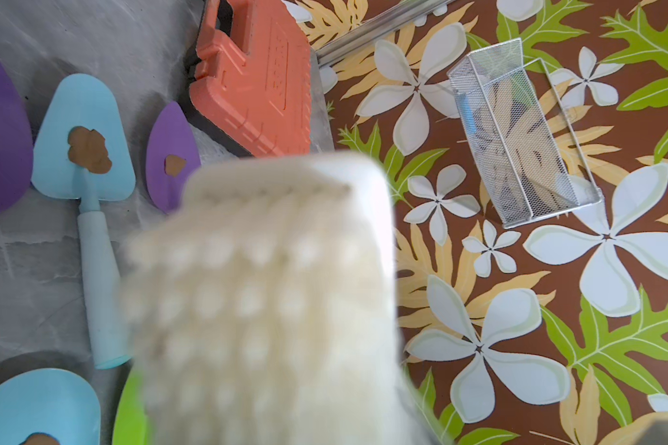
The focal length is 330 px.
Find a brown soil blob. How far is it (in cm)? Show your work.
Pixel: (88, 155)
Opposite edges: (81, 166), (99, 133)
Apparent size = √((99 - 81)² + (166 - 133)²) = 38 px
True size ≈ 2.8 cm
Distance = focal length · true size / apparent size = 330 · 2.8 / 38 = 24.3 cm
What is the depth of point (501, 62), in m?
0.56
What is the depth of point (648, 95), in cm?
51.4
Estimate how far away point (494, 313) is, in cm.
61.0
